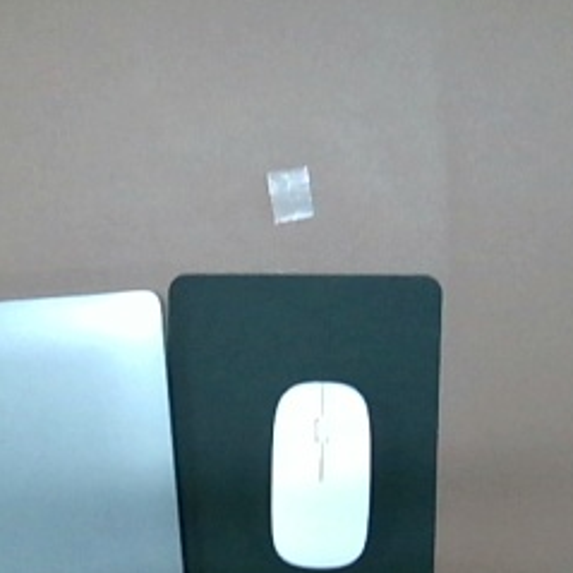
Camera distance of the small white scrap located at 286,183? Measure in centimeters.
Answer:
about 54.9 centimeters
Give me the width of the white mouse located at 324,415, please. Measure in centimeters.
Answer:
about 5.7 centimeters
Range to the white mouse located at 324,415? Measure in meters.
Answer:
about 0.555 meters
